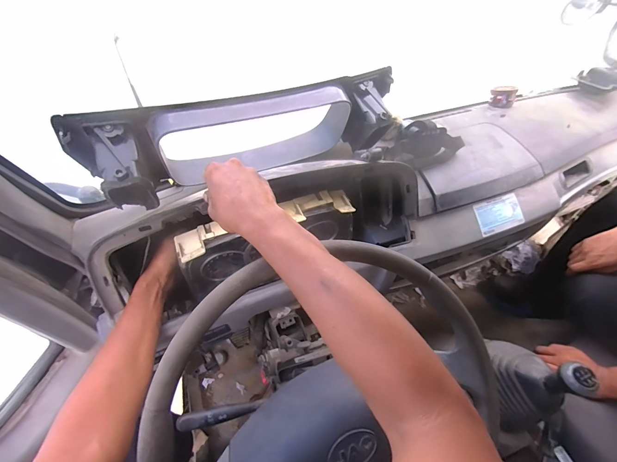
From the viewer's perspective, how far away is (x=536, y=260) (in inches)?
47.10

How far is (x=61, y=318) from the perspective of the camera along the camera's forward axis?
574mm

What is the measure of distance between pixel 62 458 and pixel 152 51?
105.2cm

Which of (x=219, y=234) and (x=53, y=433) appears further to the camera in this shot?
(x=219, y=234)

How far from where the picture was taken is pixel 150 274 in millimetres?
524

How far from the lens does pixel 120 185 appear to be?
0.432m

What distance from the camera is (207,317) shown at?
335 millimetres

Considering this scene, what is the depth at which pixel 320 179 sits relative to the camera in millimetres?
582

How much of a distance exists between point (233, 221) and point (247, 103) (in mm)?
241

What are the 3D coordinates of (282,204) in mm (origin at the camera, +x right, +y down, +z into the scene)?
(-50, -52, 583)

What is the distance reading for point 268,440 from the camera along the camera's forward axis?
1.222 ft

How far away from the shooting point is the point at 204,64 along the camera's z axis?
1.168 metres

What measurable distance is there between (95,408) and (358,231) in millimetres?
540

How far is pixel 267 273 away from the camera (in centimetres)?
35.8

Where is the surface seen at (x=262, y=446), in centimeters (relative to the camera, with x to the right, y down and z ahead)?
(-5.6, 26.6, 36.9)

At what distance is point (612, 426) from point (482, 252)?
411 millimetres

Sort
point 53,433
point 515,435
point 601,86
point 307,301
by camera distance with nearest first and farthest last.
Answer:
point 307,301 → point 53,433 → point 515,435 → point 601,86

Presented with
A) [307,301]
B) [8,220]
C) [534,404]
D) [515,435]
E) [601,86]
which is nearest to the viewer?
[307,301]

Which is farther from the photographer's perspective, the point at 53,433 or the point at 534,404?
the point at 534,404

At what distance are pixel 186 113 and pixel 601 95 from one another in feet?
3.706

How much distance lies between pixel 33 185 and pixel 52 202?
0.058m

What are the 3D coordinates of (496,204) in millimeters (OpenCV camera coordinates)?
(416, -59, 664)
